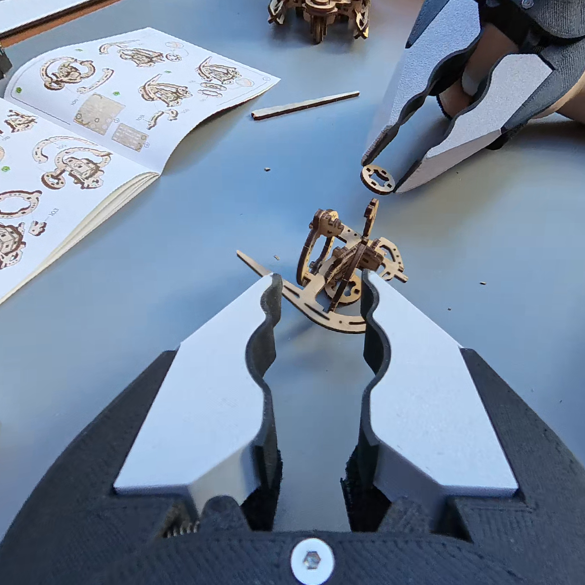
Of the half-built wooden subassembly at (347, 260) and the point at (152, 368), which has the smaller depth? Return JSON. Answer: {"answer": "point at (152, 368)"}
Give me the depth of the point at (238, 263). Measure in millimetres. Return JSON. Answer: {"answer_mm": 213}
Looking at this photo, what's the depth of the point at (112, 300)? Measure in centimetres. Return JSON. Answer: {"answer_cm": 19.7}
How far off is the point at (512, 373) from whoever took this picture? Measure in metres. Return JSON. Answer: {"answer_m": 0.176}
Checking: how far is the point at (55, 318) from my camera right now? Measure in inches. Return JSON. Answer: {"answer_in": 7.5}
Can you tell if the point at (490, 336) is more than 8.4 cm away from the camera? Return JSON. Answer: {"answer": true}
